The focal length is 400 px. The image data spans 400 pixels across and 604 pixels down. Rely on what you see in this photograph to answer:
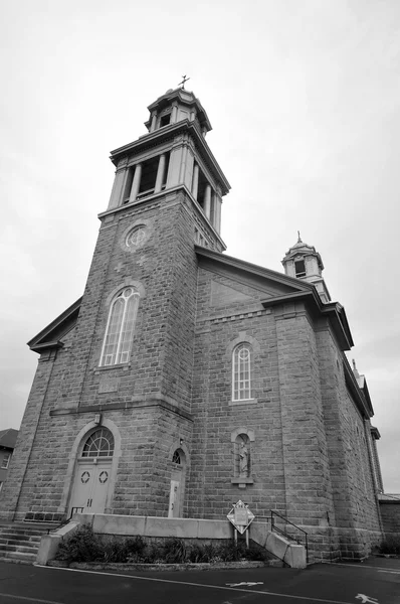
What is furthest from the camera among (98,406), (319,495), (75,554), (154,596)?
(98,406)

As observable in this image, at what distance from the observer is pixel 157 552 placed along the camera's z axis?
9578 mm

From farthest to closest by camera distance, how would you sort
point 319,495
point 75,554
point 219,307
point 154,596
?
point 219,307 > point 319,495 > point 75,554 > point 154,596

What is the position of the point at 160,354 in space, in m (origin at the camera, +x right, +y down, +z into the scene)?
(-1.49, 1.98, 15.19)

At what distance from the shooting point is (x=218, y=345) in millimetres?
17141

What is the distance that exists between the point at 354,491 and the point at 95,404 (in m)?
10.6

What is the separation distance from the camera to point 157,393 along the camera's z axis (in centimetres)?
1432

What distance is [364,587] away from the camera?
8.12 metres

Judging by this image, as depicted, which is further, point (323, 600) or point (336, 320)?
point (336, 320)

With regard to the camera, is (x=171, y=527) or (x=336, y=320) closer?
(x=171, y=527)

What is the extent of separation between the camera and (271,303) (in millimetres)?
16469

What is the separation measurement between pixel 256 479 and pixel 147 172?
1790cm

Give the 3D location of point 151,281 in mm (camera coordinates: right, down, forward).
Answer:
(-2110, -892, 17516)

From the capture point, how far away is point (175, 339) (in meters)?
16.2

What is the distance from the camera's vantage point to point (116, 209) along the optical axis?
21188 millimetres

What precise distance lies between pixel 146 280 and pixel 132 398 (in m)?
5.40

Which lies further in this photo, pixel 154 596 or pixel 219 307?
pixel 219 307

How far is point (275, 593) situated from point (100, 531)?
498 centimetres

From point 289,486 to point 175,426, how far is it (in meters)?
4.42

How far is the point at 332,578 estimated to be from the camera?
8.96 metres

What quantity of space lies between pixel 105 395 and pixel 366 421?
22.5 m

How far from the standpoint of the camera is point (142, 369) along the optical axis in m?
15.2

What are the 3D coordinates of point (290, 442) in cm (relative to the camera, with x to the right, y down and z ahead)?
(309, 476, 1375)
